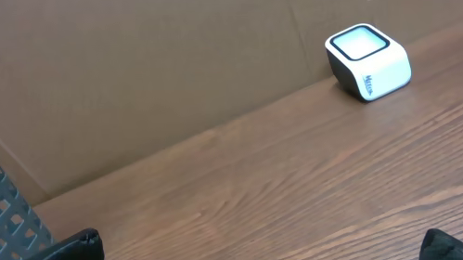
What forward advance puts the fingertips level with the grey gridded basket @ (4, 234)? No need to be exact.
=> The grey gridded basket @ (4, 234) is 16 centimetres ahead.
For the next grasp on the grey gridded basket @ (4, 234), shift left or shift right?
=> Left, no doubt.
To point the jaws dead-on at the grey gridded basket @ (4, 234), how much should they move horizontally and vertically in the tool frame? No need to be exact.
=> The in-plane displacement from the gripper axis to the grey gridded basket @ (4, 234) amounts to 25 centimetres left and 15 centimetres down.
